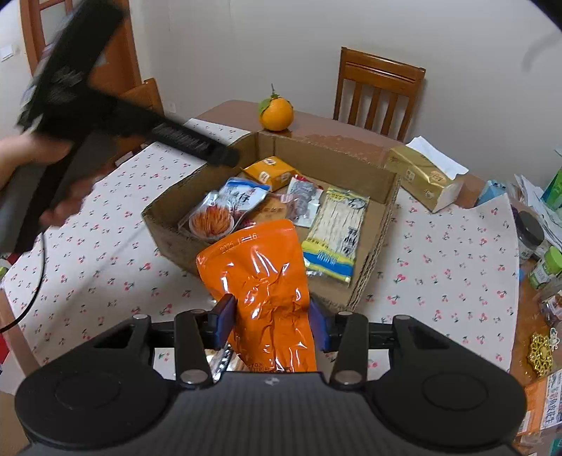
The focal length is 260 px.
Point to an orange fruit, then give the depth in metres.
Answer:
(276, 113), 0.514 metres

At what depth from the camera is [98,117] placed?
10.3 centimetres

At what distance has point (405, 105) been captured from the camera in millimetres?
938

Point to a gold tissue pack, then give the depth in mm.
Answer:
[425,177], 374 mm

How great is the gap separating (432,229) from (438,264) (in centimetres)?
6.9

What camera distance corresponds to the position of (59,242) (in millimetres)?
343

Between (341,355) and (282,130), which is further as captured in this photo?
(282,130)

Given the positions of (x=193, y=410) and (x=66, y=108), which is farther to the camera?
(x=66, y=108)

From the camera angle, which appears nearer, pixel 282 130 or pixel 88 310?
pixel 88 310

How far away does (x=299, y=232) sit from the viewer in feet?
1.098

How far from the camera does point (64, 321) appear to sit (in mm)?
257

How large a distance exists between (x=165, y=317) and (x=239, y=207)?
0.538ft

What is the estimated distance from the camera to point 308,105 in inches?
49.06

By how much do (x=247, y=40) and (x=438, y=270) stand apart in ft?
4.653

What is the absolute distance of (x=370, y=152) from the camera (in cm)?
51.5

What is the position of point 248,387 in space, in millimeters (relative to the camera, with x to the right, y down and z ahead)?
(-6, 34, 53)

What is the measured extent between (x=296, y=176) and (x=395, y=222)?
0.557 feet

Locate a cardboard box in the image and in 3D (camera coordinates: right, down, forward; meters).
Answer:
[169, 242], at (-0.117, 0.002, 0.281)

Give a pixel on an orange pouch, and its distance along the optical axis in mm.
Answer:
[263, 284], 140 mm

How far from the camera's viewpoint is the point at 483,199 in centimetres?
36.7

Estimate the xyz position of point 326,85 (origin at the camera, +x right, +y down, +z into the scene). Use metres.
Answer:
(0.268, -0.772, 1.114)
